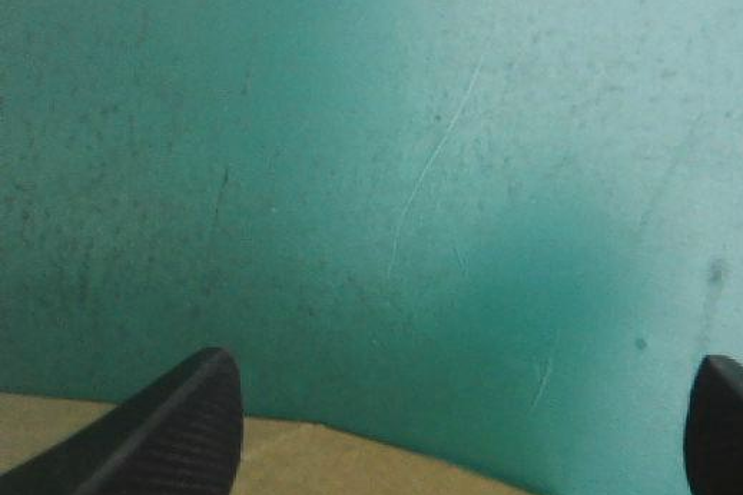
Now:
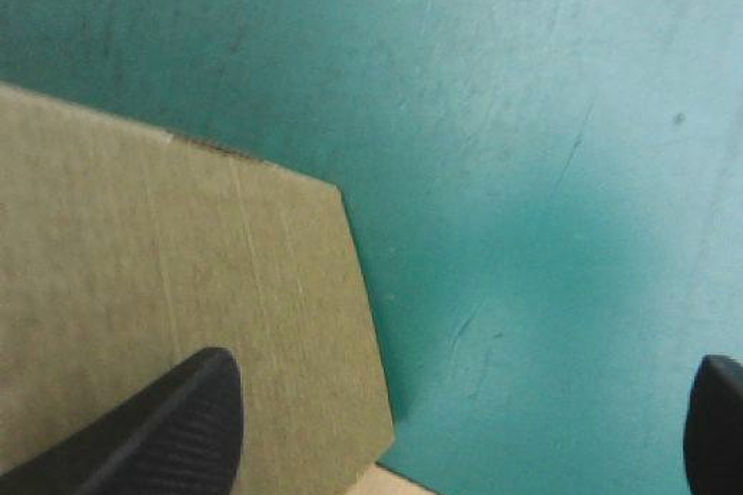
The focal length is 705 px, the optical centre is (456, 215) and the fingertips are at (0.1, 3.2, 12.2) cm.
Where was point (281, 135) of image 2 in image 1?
[257, 372]
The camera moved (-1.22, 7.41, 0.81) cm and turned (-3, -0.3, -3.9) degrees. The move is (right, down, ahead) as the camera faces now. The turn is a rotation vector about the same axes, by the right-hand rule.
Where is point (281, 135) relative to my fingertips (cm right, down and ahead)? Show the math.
In image 1: (257, 372)
Lens distortion: small
With the camera's turn undone = (257, 372) rotated by (3, 0.3, 3.9) degrees = (254, 320)
Disparity in y = 320 - 135 = 185 px
Pixels from centre = 320 - 215 = 105 px
Depth = (focal length × move down - pixels from centre × move ahead) / disparity = (705 × 7.41 - 105 × 0.81) / 185 = (5224.05 - 85.05) / 185 = 5139 / 185 = 27.8 cm
Right of the camera = (x - centre x) × depth / focal length = (281 - 456) × 27.8 / 705 = -6.9 cm
Down from the camera = (y - centre y) × depth / focal length = (135 - 215) × 27.8 / 705 = -3.2 cm
Offset = (right, down, depth) - fingertips = (-6.9, -3.2, 27.8) - (0.1, 3.2, 12.2) = (-7.0, -6.4, 15.6) cm
If I closed now, would that point be between the fingertips? no
